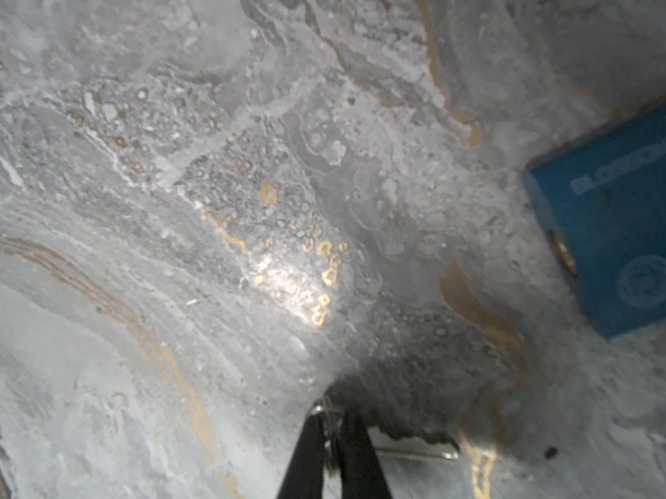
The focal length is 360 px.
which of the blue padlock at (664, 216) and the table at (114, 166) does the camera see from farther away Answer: table
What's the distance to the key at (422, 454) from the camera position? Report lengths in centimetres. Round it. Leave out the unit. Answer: 10
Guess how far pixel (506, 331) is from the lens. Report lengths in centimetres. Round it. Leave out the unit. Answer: 9
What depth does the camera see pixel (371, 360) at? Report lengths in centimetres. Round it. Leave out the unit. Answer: 10
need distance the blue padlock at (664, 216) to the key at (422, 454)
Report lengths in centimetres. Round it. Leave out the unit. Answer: 8
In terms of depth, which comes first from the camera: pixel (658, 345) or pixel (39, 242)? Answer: pixel (658, 345)
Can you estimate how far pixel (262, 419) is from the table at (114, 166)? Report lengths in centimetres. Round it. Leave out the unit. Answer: 8
